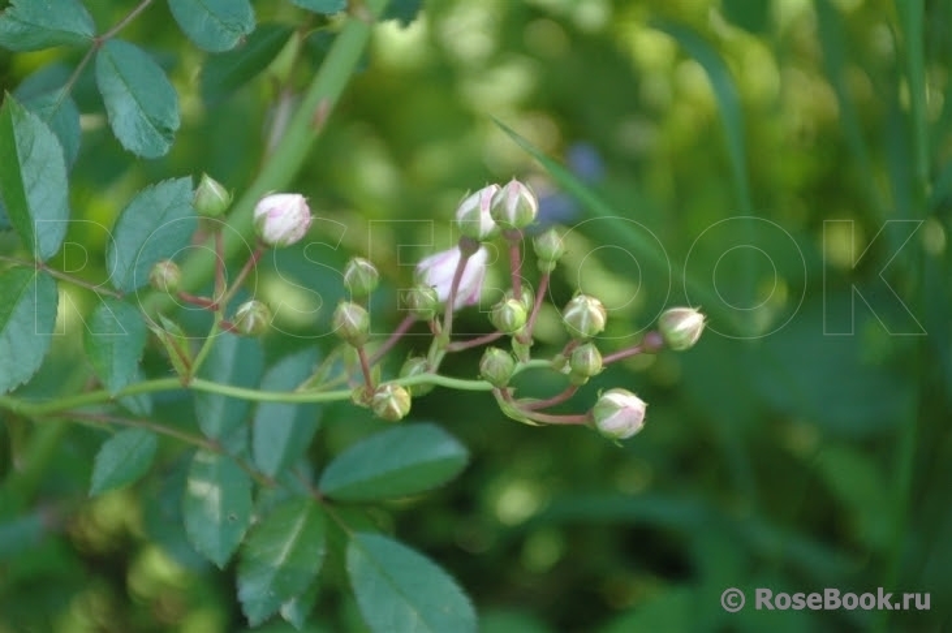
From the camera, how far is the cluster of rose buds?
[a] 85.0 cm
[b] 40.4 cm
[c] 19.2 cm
b

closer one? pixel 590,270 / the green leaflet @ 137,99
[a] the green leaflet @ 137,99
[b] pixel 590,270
a

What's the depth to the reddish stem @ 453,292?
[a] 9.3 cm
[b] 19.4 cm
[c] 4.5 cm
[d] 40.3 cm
d

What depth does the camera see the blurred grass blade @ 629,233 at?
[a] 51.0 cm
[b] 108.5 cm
a

